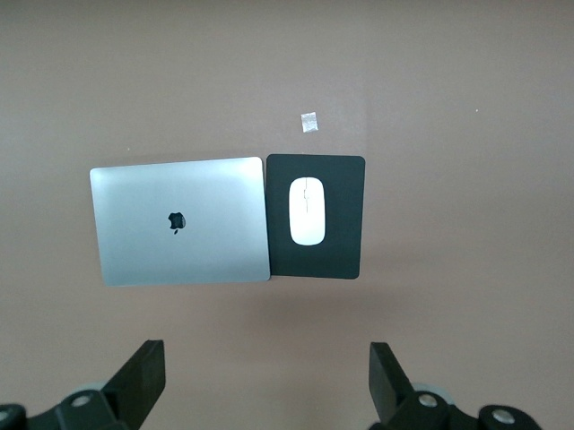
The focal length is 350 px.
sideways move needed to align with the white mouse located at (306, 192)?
right by 37 millimeters
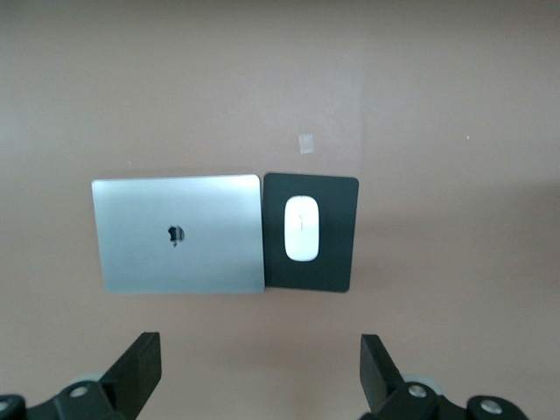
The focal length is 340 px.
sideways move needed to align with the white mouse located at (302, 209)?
right by 43 millimeters
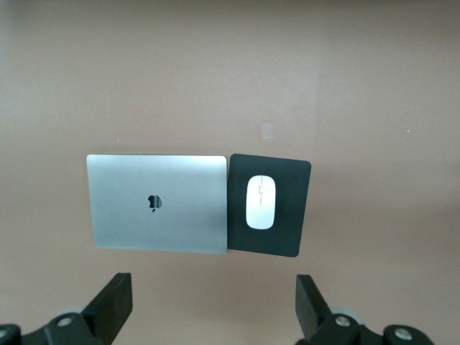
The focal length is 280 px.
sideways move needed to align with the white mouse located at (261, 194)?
right by 69 millimeters
